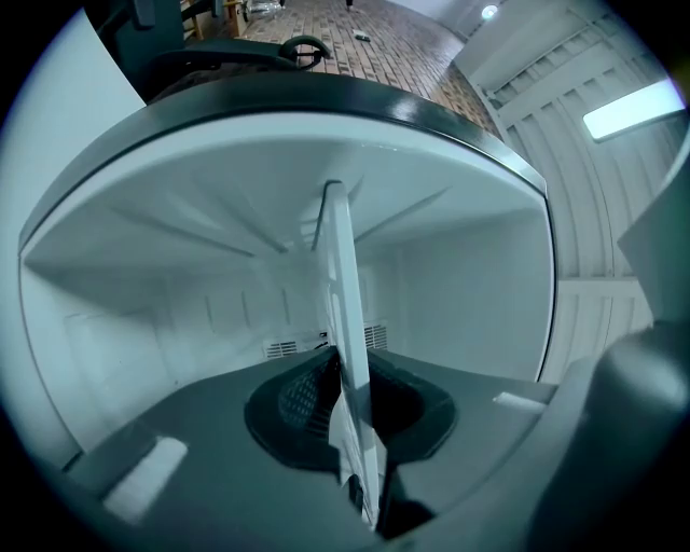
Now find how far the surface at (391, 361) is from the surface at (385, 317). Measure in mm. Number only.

186

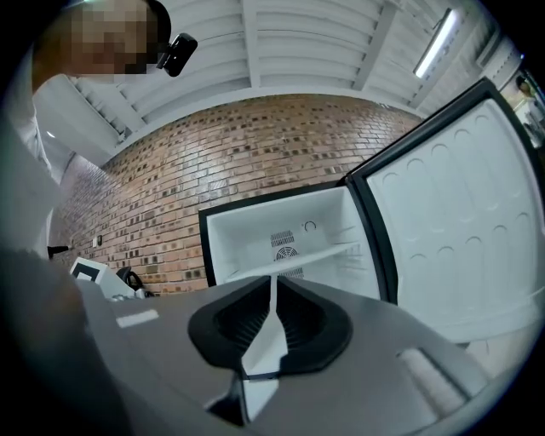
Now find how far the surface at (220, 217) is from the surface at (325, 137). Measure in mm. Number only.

951

